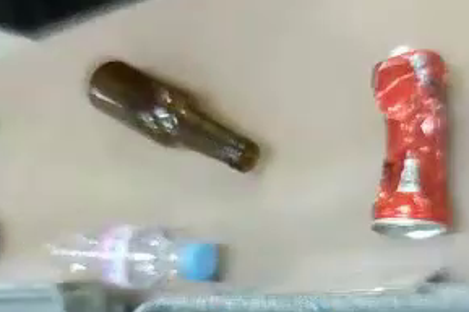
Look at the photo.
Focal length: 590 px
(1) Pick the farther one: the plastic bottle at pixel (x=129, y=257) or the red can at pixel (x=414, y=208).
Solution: plastic bottle
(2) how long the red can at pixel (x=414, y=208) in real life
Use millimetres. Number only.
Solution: 129
